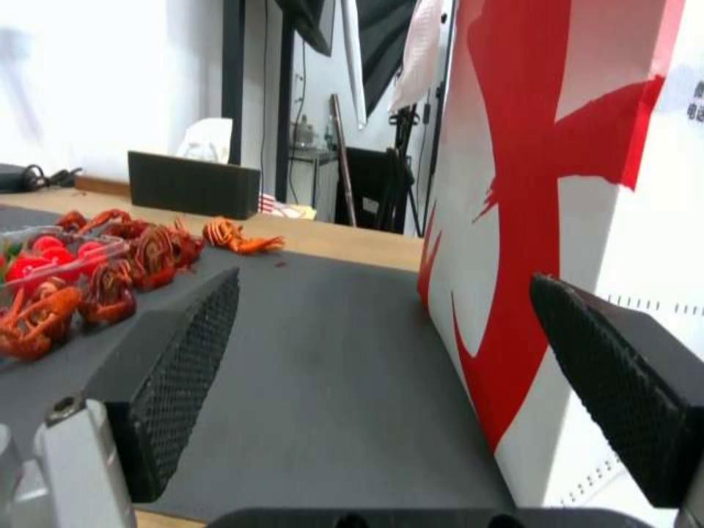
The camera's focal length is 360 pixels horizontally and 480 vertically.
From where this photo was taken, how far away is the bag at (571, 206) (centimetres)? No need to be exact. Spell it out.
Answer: sixteen centimetres
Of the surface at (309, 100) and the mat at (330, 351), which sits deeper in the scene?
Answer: the surface at (309, 100)
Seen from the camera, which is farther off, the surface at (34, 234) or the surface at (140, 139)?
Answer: the surface at (140, 139)
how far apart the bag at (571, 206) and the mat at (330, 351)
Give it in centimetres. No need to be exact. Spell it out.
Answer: twenty-one centimetres
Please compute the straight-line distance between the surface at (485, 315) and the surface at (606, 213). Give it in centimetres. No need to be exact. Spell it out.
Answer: ten centimetres
